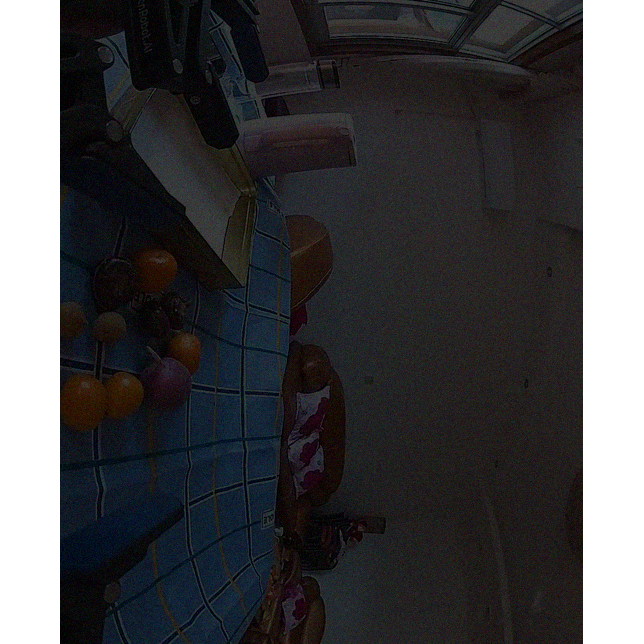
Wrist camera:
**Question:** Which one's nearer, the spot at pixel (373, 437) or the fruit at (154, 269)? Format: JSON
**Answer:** {"answer": "fruit at (154, 269)"}

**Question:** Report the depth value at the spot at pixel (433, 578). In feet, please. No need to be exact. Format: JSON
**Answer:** {"answer_ft": 10}

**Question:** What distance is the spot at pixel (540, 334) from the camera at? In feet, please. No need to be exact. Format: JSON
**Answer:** {"answer_ft": 8}

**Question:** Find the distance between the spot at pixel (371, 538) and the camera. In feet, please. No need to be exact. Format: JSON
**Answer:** {"answer_ft": 12}

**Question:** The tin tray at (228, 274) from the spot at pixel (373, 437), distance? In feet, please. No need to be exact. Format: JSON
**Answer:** {"answer_ft": 11}

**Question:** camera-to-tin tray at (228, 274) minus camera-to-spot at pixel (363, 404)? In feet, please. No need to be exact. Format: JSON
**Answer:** {"answer_ft": -9}

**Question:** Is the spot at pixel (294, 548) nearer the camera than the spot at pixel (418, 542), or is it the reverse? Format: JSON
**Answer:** {"answer": "spot at pixel (294, 548)"}

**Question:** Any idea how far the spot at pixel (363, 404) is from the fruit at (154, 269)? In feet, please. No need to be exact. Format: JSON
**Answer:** {"answer_ft": 11}

